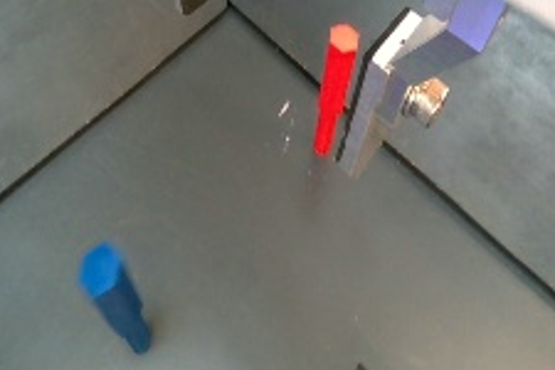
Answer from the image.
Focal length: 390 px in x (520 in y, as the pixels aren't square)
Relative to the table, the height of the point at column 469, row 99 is 5.4 centimeters.
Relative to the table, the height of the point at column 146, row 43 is 2.3 centimeters.
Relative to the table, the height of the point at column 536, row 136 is 5.9 centimeters.
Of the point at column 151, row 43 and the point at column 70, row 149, the point at column 151, row 43 is higher.
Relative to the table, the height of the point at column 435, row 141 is 2.4 centimeters.
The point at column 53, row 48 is 5.2 centimeters above the table.
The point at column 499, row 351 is 0.0 centimeters above the table.
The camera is 28.9 centimeters above the table.
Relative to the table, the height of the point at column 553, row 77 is 9.1 centimeters.
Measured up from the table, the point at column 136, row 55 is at 2.1 centimeters.
